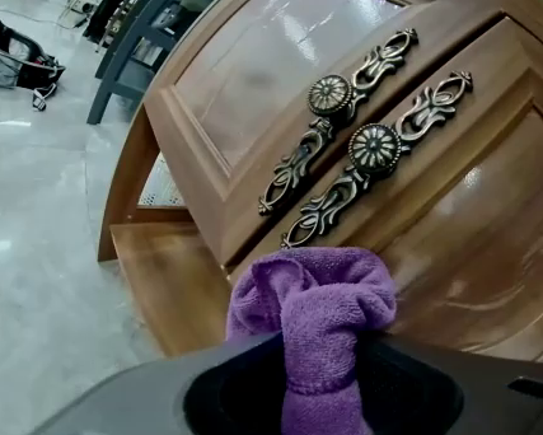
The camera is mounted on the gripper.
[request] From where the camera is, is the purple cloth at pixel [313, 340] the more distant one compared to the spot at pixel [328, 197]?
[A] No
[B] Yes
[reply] A
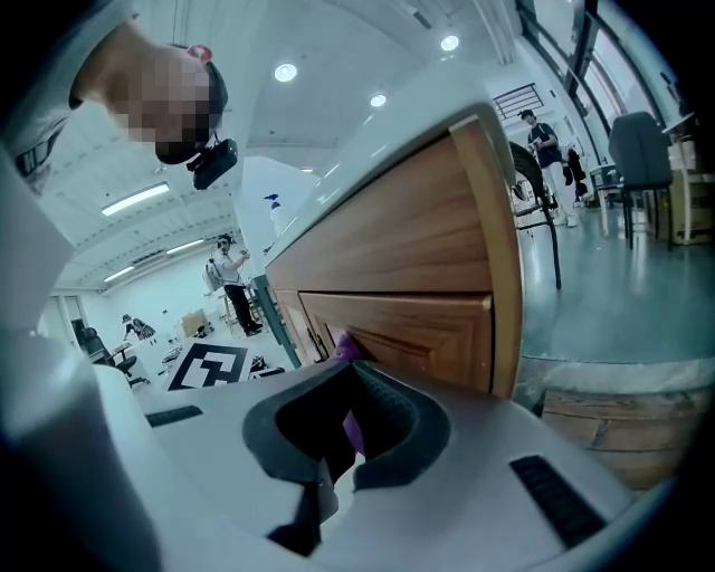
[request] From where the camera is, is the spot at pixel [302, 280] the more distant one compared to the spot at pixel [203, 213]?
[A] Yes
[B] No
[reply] B
